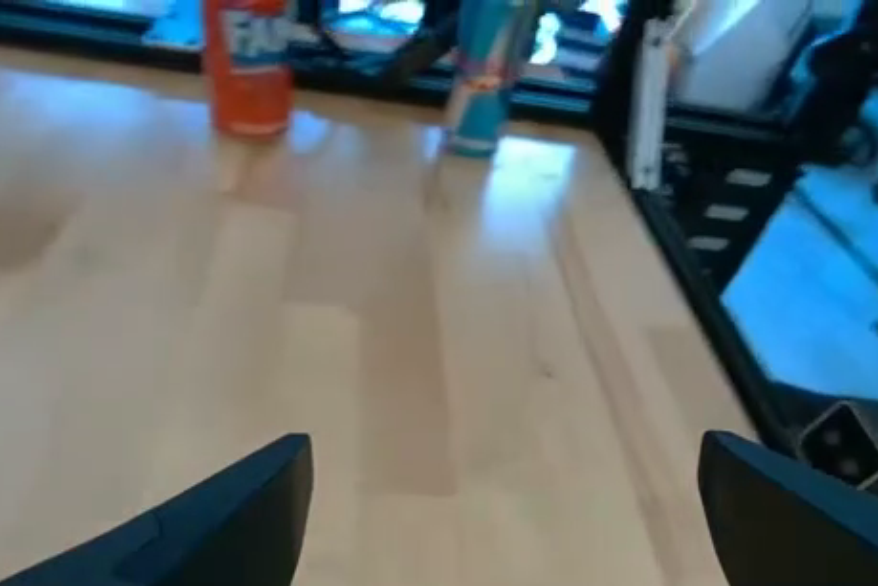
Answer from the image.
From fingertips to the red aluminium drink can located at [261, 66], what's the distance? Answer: Approx. 44.2 centimetres.
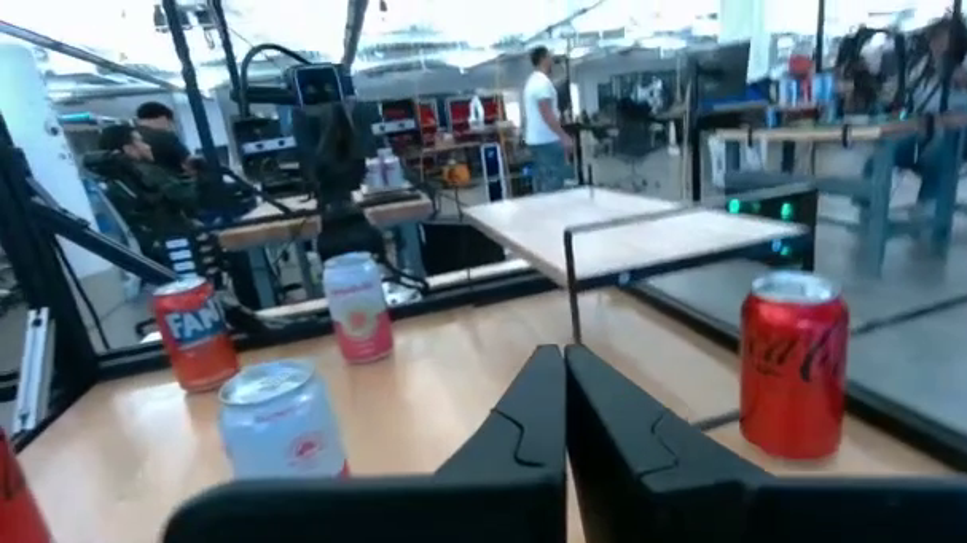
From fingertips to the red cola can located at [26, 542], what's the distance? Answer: Approx. 40.3 centimetres.
